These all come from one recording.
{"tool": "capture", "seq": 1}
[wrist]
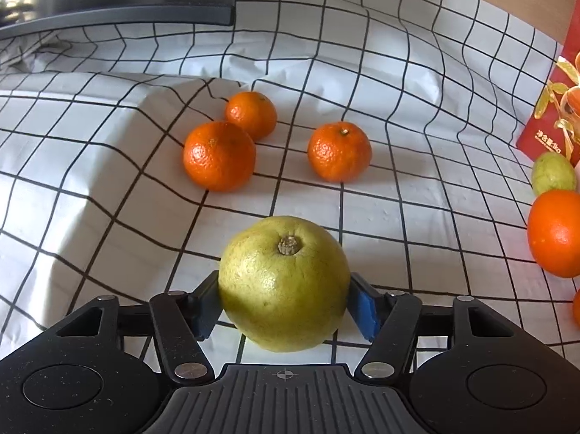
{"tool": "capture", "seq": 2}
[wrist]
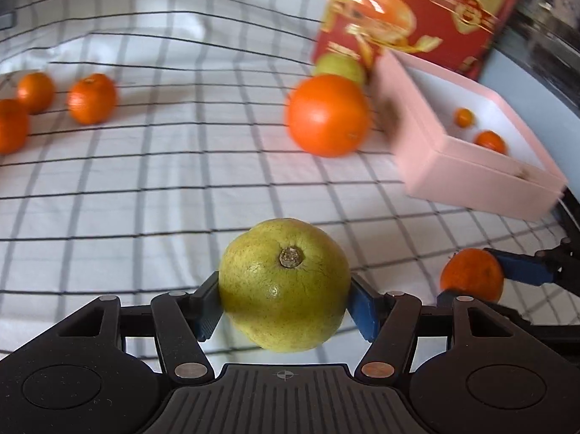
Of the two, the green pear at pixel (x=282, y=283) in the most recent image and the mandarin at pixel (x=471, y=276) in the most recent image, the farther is the mandarin.
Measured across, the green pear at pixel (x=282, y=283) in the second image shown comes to 5.1 cm.
